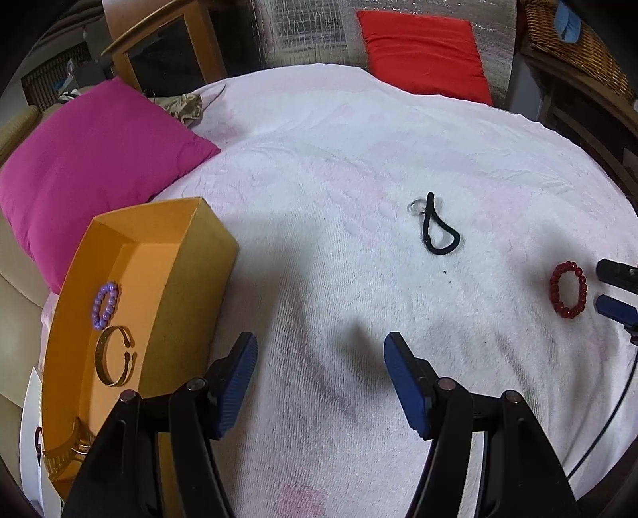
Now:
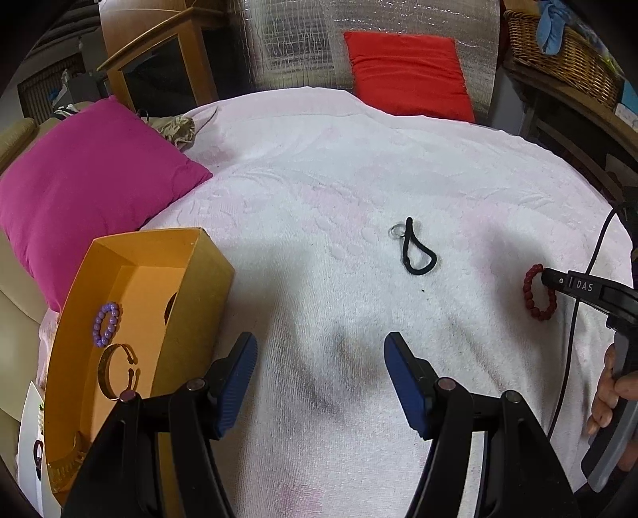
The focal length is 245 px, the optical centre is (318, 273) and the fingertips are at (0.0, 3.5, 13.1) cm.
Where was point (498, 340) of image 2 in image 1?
[523, 332]
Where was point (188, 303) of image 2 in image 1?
[184, 281]
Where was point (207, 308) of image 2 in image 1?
[206, 287]
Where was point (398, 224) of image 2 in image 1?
[417, 200]
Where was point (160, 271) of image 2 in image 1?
[159, 248]
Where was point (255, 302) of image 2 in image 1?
[261, 280]
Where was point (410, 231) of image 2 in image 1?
[431, 208]
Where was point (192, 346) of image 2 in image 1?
[189, 329]
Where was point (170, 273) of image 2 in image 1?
[170, 250]
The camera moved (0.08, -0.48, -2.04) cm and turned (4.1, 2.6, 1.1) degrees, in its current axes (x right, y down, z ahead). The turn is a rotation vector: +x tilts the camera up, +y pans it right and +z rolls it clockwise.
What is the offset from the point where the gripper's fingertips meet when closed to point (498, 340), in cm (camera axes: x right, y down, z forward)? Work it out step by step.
In image 1: (523, 332)
Lens distortion: too large to triangulate
Depth by eye ~ 15.7 cm
Right of the camera ~ 14.9 cm
Down from the camera ~ 5.6 cm
From the fingertips = (right, down, depth) - fingertips = (14.9, 5.6, 15.7) - (0.0, 3.5, 13.1) = (14.9, 2.1, 2.6) cm
Is that point where the fingertips would close? no
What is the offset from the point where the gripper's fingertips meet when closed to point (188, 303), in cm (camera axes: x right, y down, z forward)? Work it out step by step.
In image 1: (184, 281)
Lens distortion: significant, but it mostly cancels in the depth
With the camera's turn undone = (184, 281) rotated by (-4.1, -2.6, -1.1) degrees = (169, 302)
Shift in x = 169 - 188 = -19 px
Pixels from centre = 169 - 318 = -149 px
Depth = (focal length * move right - pixels from centre * move ahead) / shift = (245 * 0.08 - (-149) * (-2.04)) / (-19) = (19.6 - 303.96) / (-19) = -284.36 / (-19) = 15.0 cm
Right of the camera ~ -8.9 cm
Down from the camera ~ 2.0 cm
From the fingertips = (right, down, depth) - fingertips = (-8.9, 2.0, 15.0) - (0.0, 3.5, 13.1) = (-8.9, -1.5, 1.9) cm
Is that point where the fingertips would close? no
